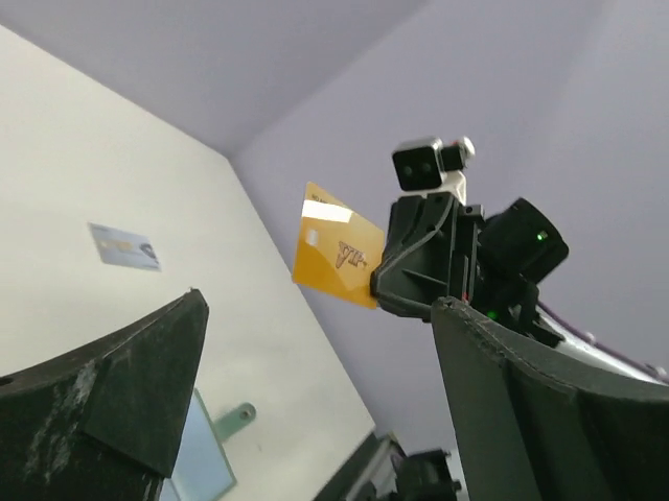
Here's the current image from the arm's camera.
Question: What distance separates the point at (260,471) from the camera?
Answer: Approximately 44.5 cm.

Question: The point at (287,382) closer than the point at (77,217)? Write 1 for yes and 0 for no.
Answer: 0

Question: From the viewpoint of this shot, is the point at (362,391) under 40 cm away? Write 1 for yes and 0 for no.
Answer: 0

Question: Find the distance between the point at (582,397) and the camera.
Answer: Approximately 6.0 cm.

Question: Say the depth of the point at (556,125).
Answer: Approximately 78.4 cm.

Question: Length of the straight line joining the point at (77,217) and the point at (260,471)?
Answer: Approximately 33.7 cm.

